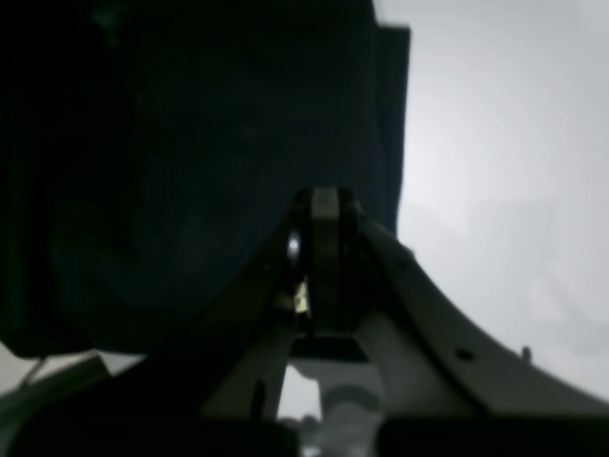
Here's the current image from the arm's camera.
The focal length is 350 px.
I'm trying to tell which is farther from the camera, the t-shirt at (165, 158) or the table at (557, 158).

t-shirt

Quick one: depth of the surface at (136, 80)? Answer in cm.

24.5

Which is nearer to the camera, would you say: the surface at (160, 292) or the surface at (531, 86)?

surface at (531, 86)

